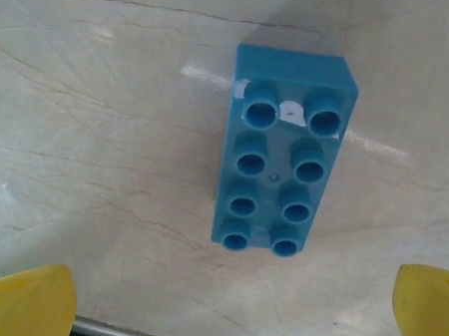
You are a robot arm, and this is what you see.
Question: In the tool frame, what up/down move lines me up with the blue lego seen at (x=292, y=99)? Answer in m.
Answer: 0.038 meters up

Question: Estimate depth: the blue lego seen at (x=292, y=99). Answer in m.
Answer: 0.098 meters

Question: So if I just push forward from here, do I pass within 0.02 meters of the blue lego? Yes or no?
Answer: no

